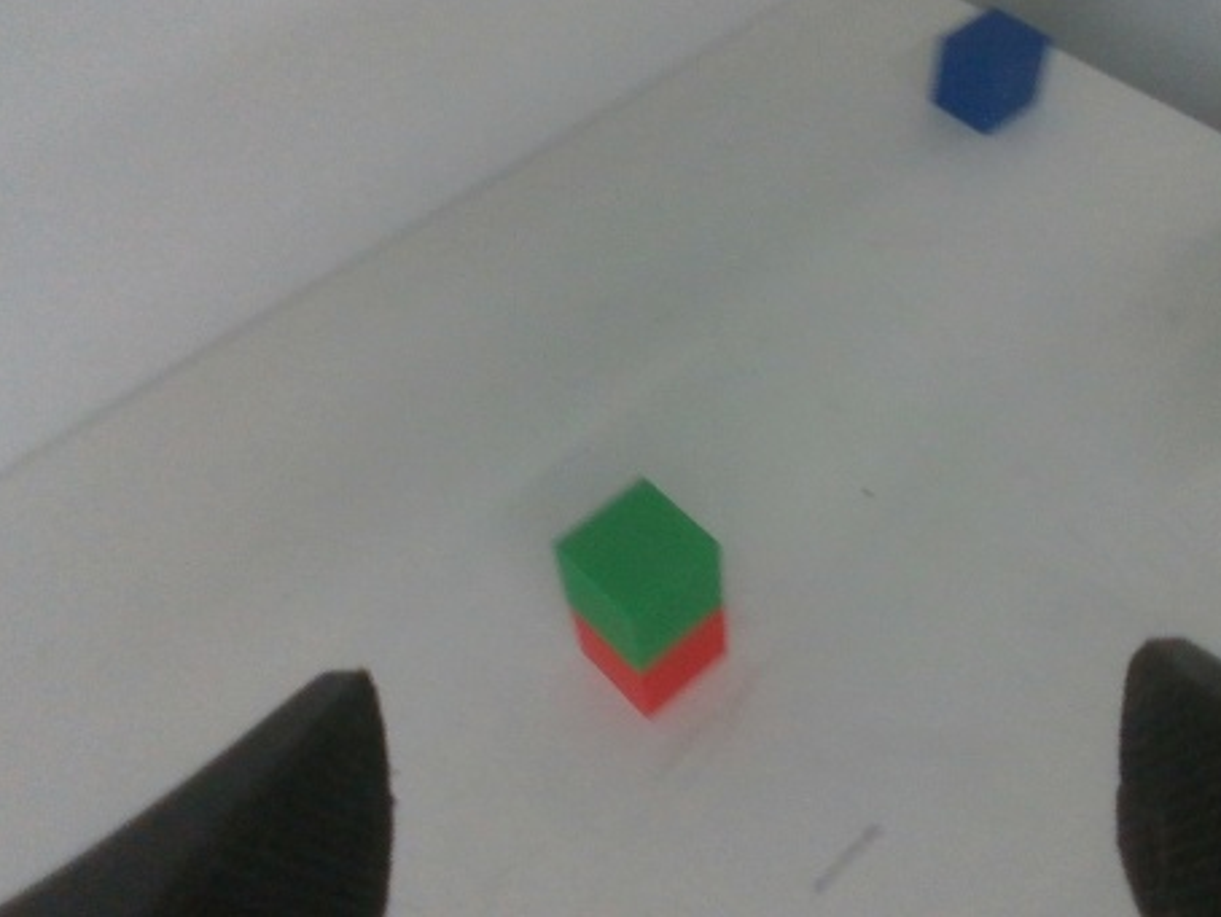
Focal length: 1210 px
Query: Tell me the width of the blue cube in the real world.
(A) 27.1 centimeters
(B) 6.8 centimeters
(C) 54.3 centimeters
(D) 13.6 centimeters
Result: (B)
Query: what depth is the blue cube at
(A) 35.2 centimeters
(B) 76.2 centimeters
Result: (B)
